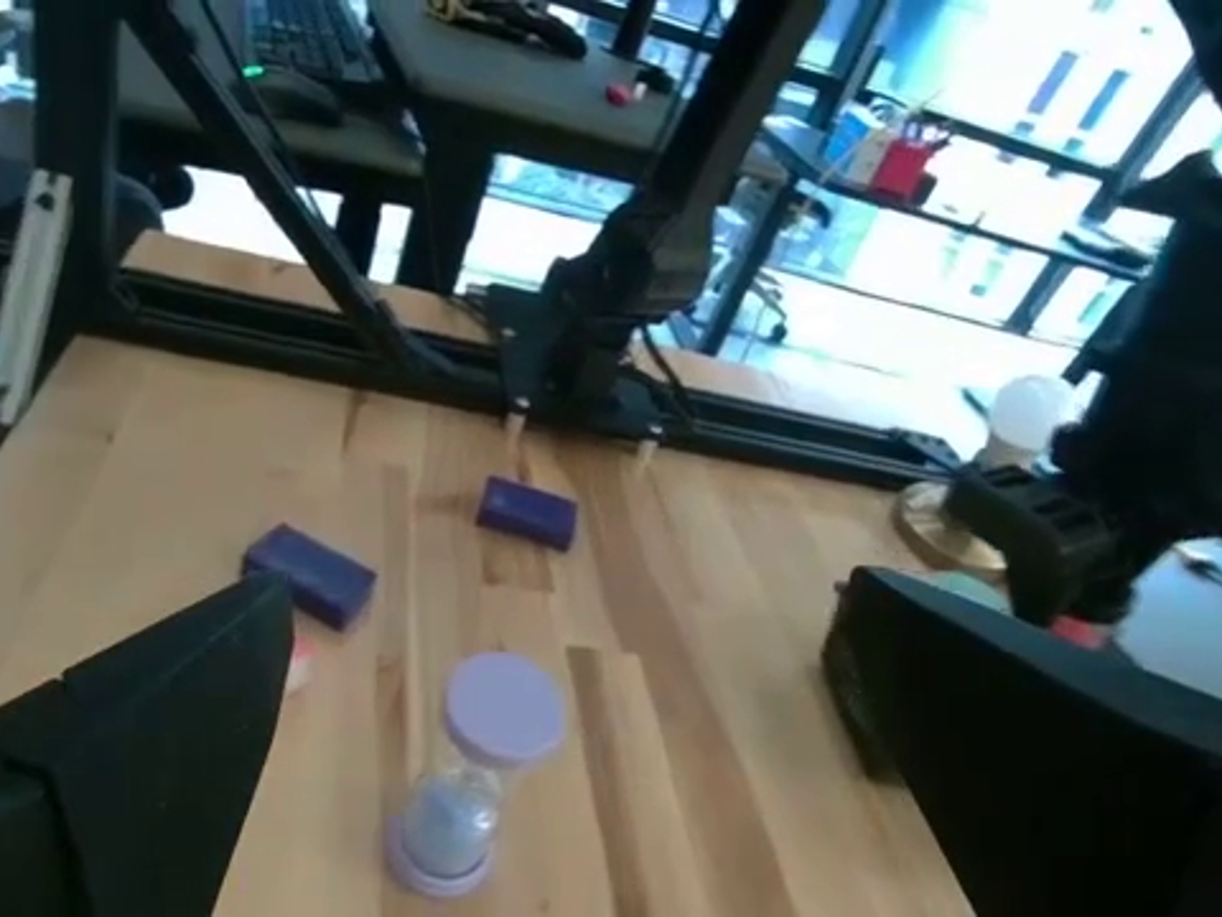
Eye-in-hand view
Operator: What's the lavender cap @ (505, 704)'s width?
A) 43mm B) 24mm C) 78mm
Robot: A
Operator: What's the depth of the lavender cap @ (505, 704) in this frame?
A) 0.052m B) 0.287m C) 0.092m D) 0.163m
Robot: B
